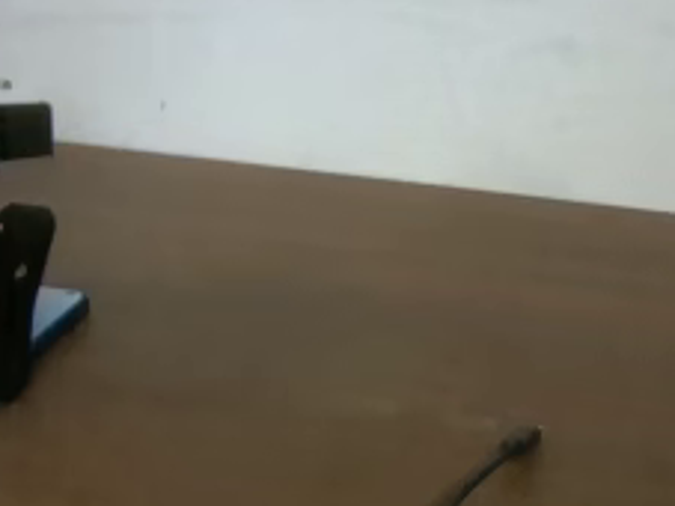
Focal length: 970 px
The camera's distance to point (337, 233) comes out to 58 cm.
The camera depth at point (313, 191) is 64 cm.
Point (286, 105) sits 66 cm from the camera.
